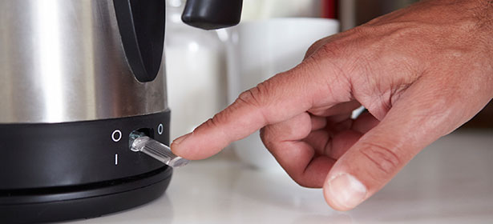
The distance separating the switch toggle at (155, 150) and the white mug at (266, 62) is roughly 159 mm.
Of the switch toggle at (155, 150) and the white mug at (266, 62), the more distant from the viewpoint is the white mug.
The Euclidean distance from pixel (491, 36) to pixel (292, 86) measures 106 mm.
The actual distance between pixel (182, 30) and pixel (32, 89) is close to 236 mm.
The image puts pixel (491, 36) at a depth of 392 mm.
